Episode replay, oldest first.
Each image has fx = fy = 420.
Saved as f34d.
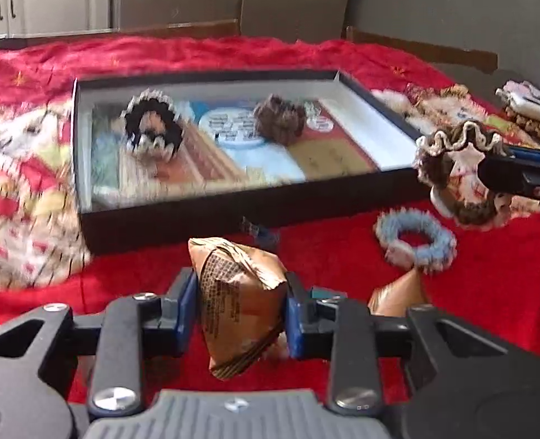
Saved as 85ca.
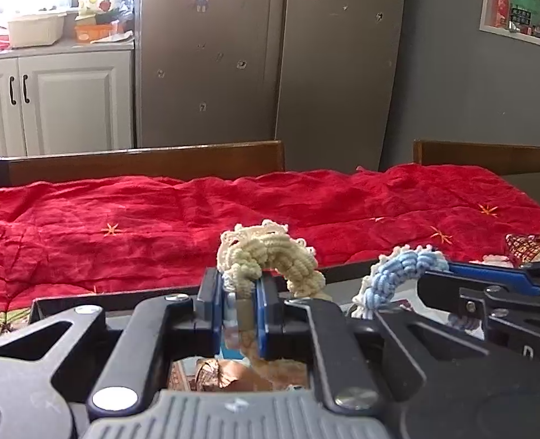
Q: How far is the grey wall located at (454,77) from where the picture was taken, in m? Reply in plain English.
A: Around 1.228 metres.
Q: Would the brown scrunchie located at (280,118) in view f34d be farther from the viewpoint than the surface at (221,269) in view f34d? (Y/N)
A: Y
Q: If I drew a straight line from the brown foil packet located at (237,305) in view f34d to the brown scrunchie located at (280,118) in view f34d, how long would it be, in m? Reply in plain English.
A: It comes to 0.276 metres.
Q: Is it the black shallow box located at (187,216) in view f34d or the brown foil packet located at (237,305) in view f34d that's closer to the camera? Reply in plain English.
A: The brown foil packet is nearer.
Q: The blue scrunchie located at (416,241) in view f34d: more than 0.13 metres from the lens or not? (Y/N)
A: Y
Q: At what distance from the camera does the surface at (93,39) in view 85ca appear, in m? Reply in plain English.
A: 1.439 metres, roughly.
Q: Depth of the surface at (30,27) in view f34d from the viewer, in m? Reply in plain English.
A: Estimated at 1.377 metres.
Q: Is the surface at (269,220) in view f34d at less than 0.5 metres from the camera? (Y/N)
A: Y
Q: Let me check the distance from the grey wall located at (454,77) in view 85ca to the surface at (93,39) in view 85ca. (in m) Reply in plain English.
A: Just about 1.371 metres.
